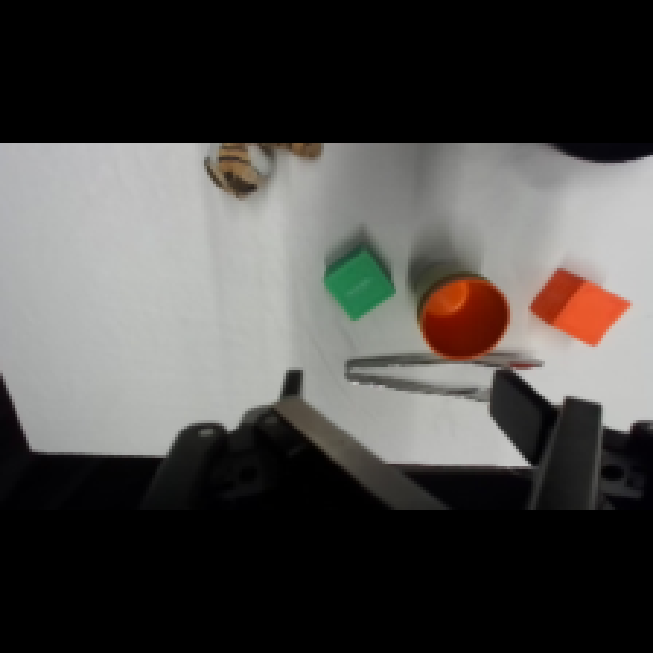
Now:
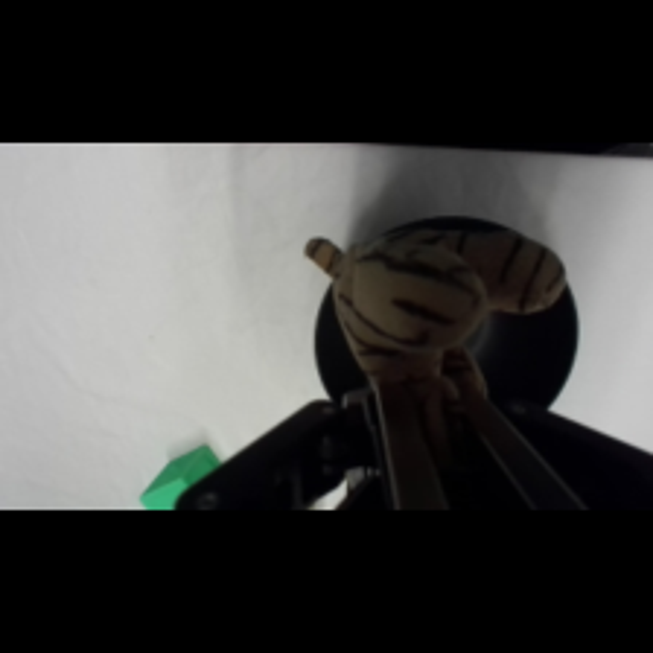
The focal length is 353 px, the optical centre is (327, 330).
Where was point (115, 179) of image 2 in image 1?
out of view
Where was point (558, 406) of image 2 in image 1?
out of view
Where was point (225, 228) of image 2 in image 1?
out of view
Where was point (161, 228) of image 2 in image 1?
out of view
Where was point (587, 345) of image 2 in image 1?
out of view
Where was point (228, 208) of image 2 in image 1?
out of view
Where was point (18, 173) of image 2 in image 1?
out of view
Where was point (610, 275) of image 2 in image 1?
out of view
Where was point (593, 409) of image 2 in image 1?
out of view
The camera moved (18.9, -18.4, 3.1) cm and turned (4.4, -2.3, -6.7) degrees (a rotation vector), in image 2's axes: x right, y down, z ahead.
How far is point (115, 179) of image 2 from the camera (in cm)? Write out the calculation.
Match in image 1: out of view, so can't triangulate
Depth by eye ≈ 29.8 cm
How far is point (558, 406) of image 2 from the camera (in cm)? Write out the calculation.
Match in image 1: out of view, so can't triangulate
Depth by eye ≈ 30.4 cm
